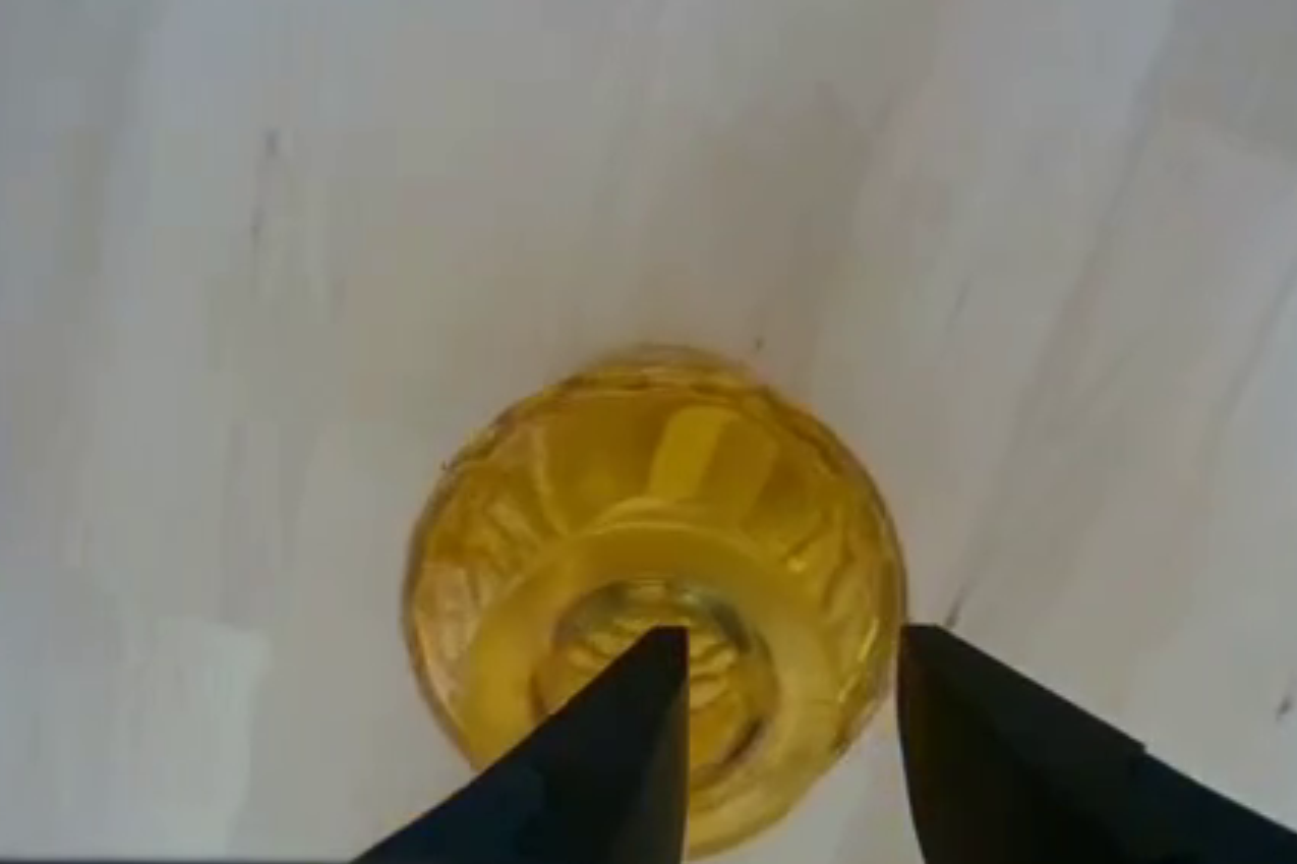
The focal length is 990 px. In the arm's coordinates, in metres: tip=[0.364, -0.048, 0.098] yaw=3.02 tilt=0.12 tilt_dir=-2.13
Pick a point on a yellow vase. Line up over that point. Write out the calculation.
Yellow vase: at (660, 499)
Where the gripper would land: (761, 580)
Error right in the image ≈ -0.013 m
Error up in the image ≈ 0.010 m
Image right, in the arm's axes = (cos(yaw), sin(yaw)) = (cos(3.02), sin(3.02)) = (-0.993, 0.121)
Image up, in the arm's axes = (-sin(yaw), cos(yaw)) = (-0.121, -0.993)
Move = error right × image right + error up × image up = -0.013 × (-0.993, 0.121) + 0.010 × (-0.121, -0.993) = (0.012, -0.012) m
Goal = tip + move = (0.364, -0.048) + (0.012, -0.012) = (0.376, -0.060) m
Distance to move = √(0.012² + (-0.012)²) = 0.017 m
Lined up already (within 0.02 m)? 0.017 < 0.02, so yes
